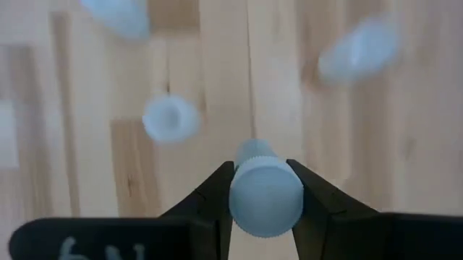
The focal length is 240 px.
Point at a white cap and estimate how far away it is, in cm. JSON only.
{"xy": [265, 201], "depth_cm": 8.1}
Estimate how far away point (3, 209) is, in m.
0.219
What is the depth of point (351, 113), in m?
0.219
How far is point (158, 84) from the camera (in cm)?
21.7
